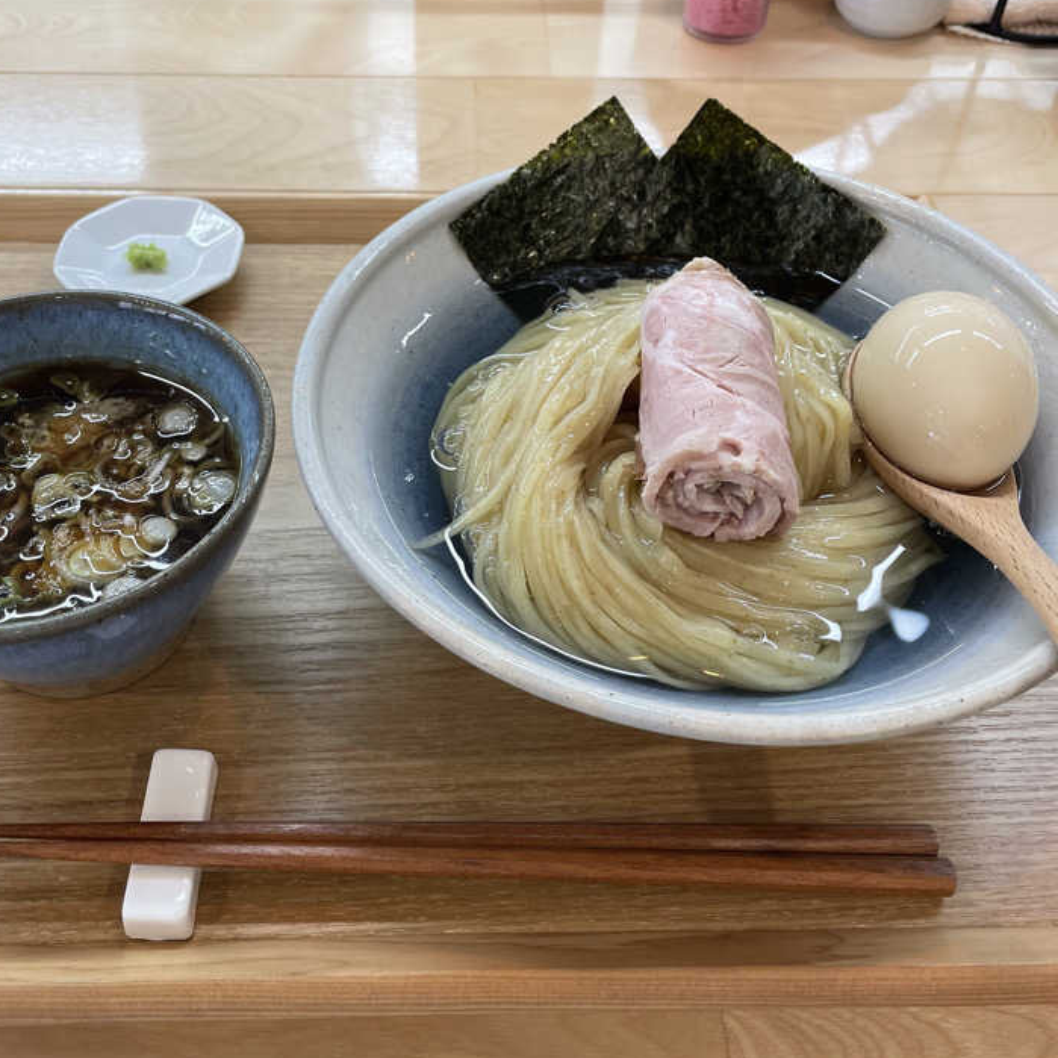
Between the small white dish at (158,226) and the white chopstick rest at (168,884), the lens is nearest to the white chopstick rest.
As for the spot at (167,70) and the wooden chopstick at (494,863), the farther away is the spot at (167,70).
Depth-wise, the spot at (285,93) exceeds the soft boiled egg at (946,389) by 218mm.
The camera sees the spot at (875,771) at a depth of 413mm.
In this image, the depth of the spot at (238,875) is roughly 396mm.
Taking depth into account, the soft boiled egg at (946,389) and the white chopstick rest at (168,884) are 226mm apart.
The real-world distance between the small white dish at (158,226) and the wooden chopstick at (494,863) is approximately 264mm.
